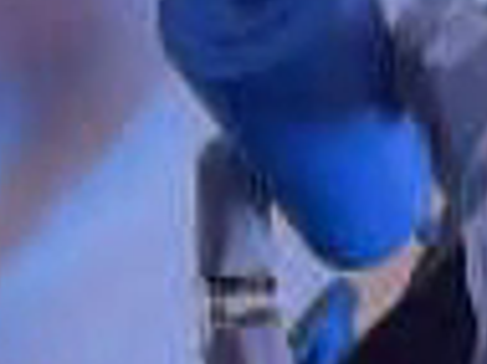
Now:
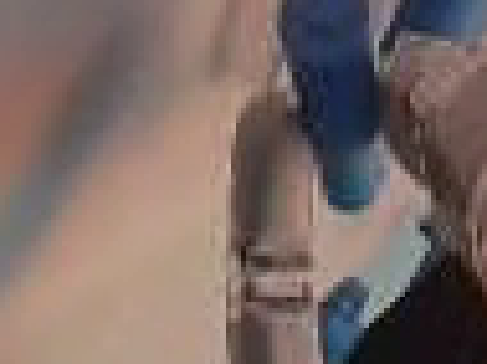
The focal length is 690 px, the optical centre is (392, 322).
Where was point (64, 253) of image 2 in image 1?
[44, 256]
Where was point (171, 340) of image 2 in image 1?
[151, 357]
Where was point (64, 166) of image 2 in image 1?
[38, 162]
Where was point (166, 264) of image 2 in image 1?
[151, 270]
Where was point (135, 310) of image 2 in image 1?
[123, 320]
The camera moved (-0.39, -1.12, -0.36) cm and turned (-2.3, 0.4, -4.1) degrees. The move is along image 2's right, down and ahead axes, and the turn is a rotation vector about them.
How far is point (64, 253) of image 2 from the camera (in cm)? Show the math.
Same point in image 1: (44, 256)
Lens distortion: too large to triangulate
Estimated depth ≈ 15.2 cm
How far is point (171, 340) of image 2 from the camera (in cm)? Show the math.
Same point in image 1: (151, 357)
Lens distortion: too large to triangulate
Estimated depth ≈ 23.5 cm
